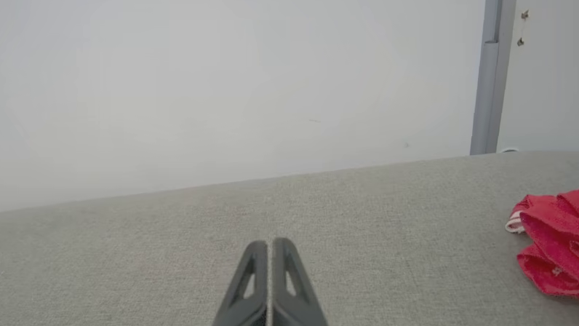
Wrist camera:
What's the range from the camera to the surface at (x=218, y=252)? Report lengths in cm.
31.1 cm
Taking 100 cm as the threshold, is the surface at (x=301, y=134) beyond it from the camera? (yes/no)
No
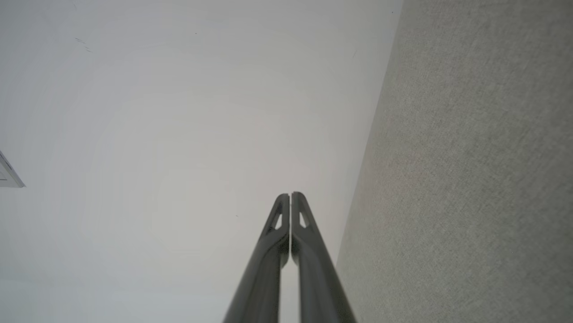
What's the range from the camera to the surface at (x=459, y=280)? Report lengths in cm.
17.5 cm
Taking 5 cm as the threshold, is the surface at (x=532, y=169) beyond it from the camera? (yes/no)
Yes
